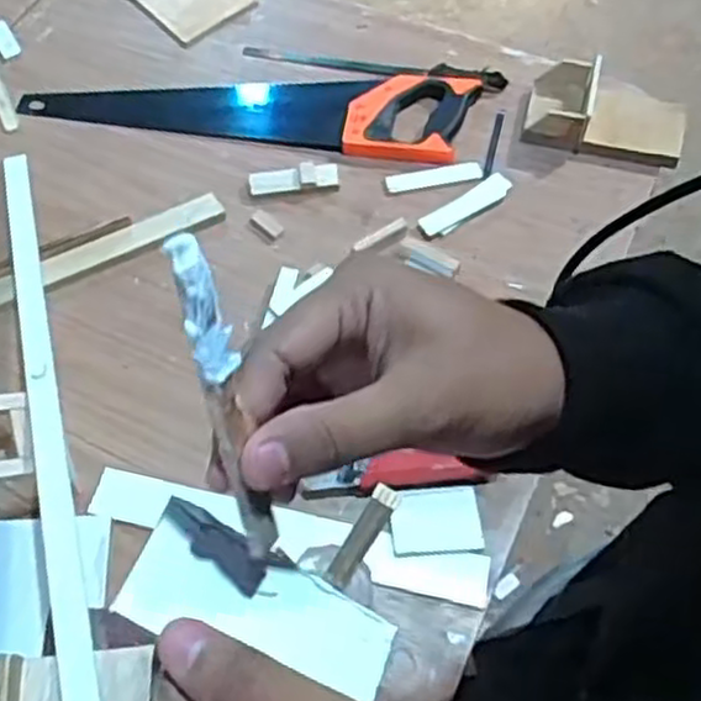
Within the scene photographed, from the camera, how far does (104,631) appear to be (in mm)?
625

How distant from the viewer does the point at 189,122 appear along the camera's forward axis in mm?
985

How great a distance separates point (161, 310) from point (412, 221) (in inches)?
10.86

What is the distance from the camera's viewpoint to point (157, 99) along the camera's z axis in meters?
1.01

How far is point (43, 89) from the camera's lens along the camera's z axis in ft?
3.34

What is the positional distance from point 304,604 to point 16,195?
2.478 feet

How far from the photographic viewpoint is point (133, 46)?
1.04m

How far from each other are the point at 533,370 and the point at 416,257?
0.59 m

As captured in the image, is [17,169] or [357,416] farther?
[17,169]

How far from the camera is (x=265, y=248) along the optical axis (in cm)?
89.6

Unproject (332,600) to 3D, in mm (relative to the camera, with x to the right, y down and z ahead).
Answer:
(-6, 85, 303)

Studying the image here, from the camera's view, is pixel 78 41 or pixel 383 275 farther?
pixel 78 41

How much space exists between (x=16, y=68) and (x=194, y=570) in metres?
0.93

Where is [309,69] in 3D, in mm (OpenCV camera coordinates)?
(-49, -337, 1025)

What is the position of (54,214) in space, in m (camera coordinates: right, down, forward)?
(-0.320, -0.147, 0.919)

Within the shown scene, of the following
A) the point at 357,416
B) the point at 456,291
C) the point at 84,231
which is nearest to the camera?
the point at 357,416

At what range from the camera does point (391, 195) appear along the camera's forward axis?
3.034ft

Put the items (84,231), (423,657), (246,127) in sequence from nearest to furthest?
(423,657)
(84,231)
(246,127)

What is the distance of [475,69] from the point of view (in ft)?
3.31

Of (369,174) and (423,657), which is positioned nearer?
(423,657)

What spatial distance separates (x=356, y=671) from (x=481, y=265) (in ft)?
2.09

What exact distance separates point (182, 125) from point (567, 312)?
733 millimetres

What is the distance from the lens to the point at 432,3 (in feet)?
7.01
